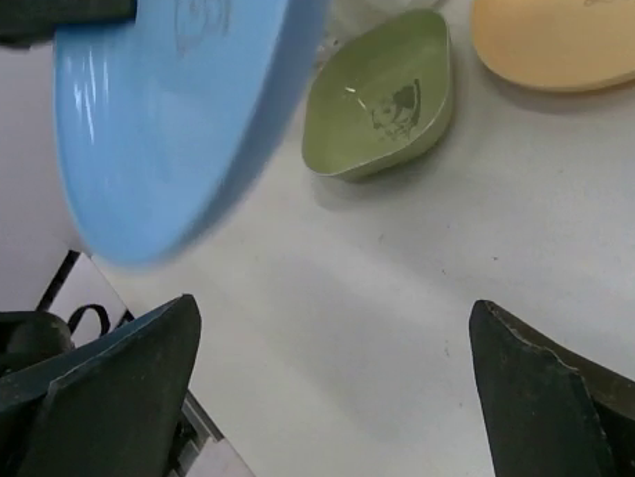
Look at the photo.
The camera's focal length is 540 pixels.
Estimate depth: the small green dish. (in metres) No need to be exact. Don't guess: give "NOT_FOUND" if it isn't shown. About 0.48 meters from the camera.
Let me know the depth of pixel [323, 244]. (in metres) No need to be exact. Approximately 0.46 meters.
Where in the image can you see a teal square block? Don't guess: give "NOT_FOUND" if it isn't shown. NOT_FOUND
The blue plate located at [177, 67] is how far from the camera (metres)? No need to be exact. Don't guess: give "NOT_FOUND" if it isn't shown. Looks like 0.21 meters.
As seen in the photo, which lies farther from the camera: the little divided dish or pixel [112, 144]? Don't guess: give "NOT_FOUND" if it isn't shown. NOT_FOUND
